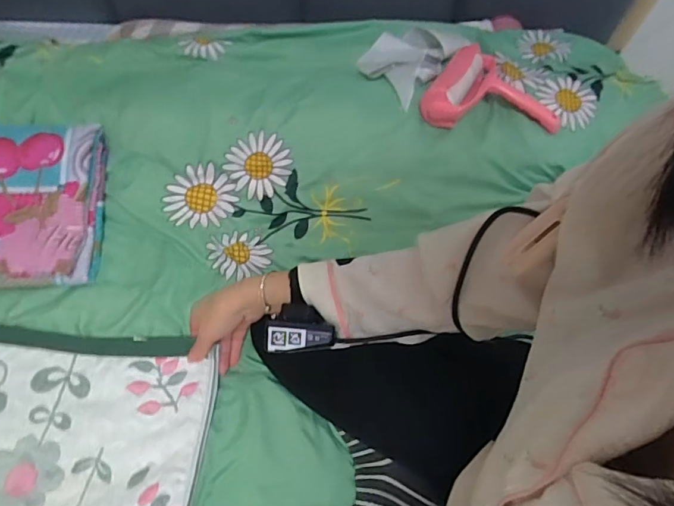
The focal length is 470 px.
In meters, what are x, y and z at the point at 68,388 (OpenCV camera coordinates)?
(-0.313, 0.158, 0.551)

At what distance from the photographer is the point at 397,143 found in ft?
2.31

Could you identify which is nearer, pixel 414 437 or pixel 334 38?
pixel 414 437

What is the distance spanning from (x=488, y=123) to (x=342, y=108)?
230 mm

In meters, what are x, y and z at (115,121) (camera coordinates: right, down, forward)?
(-0.324, -0.192, 0.690)

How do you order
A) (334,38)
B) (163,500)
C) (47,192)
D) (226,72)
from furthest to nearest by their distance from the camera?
(334,38), (226,72), (47,192), (163,500)

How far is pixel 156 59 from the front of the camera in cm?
74.9

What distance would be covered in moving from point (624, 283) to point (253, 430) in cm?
43.3

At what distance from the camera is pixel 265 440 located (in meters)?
0.55

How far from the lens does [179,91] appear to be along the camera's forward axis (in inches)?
27.79

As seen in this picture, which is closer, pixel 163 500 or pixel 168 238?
pixel 163 500

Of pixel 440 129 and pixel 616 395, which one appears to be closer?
pixel 616 395

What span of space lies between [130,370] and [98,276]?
160 mm

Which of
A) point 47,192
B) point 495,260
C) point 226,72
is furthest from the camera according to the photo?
point 226,72

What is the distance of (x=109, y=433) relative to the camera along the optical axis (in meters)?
0.53

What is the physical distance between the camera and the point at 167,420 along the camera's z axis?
0.54 meters

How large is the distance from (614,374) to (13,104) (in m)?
0.82

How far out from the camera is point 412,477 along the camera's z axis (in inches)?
20.75

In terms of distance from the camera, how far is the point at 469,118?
738 millimetres

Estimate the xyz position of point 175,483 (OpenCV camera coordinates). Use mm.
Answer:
(-169, 241, 496)

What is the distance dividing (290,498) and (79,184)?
1.602 ft

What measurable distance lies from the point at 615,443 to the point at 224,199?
0.58 meters

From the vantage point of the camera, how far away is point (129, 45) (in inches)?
30.33
